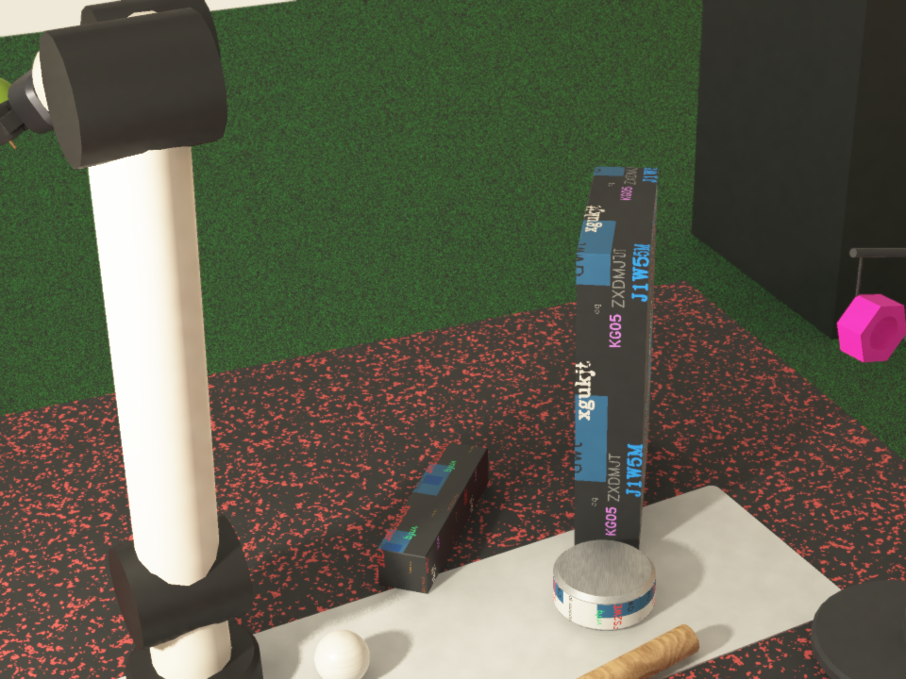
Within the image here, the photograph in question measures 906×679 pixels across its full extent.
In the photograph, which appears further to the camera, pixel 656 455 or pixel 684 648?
pixel 656 455

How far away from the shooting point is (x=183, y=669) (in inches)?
41.34

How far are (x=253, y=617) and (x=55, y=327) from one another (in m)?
1.967

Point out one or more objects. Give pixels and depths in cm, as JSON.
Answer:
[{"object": "can", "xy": [604, 585], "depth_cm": 114.2}, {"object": "box", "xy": [433, 518], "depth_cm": 122.7}]

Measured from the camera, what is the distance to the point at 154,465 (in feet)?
3.087

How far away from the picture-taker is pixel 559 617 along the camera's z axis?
1163mm

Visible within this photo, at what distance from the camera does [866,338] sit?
89.1 cm

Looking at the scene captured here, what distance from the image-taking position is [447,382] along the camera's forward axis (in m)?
1.520

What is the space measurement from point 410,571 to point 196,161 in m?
2.850

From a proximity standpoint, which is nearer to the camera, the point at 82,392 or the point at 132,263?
the point at 132,263

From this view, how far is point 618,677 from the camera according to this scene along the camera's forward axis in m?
1.065

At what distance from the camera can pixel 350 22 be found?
5100 mm

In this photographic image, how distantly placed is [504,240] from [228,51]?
189.0 centimetres

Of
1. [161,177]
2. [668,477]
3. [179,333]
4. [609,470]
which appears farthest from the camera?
[668,477]

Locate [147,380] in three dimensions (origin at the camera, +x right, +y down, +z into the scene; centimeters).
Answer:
(-19.5, 2.6, 89.7)

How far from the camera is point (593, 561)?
1.171 m

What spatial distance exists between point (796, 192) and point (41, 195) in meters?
1.966

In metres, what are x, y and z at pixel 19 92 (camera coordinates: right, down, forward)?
(-0.355, -0.202, 1.152)
